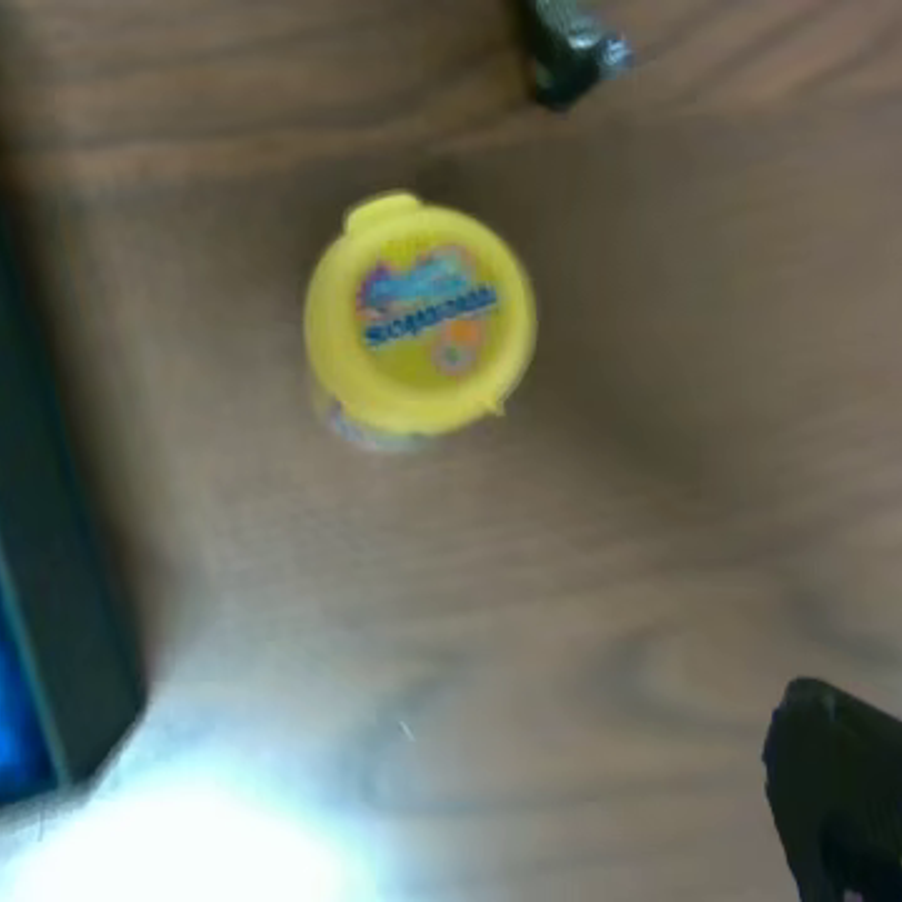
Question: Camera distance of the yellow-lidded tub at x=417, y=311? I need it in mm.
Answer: Looking through the camera, the yellow-lidded tub at x=417, y=311 is about 193 mm away.

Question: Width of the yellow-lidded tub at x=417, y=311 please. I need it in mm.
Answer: The breadth of the yellow-lidded tub at x=417, y=311 is about 55 mm.

